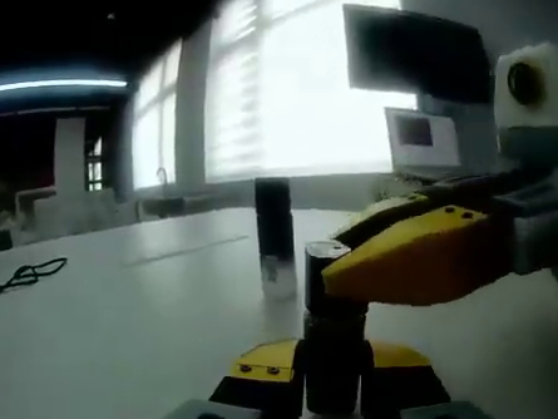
point (551, 235) distance from viewpoint (centimetres): 5.0
point (221, 52) to point (200, 111) straight line (centimetres): 57.1
viewer distance to point (336, 218) (centimetres): 75.8
farther object (point (200, 111) | point (242, 231)): point (200, 111)
camera range to point (413, 412) (centimetres): 5.0
d(point (336, 218), point (242, 231)) (centimetres): 27.4
sensor-to-point (458, 161) distance (centimetres): 91.6
